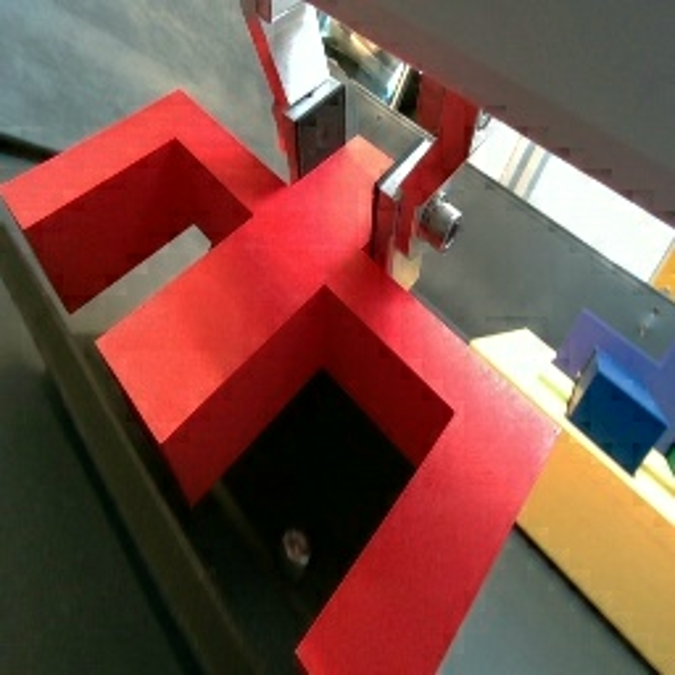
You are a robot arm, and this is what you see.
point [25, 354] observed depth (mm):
142
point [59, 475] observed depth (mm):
117
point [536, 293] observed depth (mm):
499
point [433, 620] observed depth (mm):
76
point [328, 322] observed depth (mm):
119
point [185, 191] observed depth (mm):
150
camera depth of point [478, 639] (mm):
159
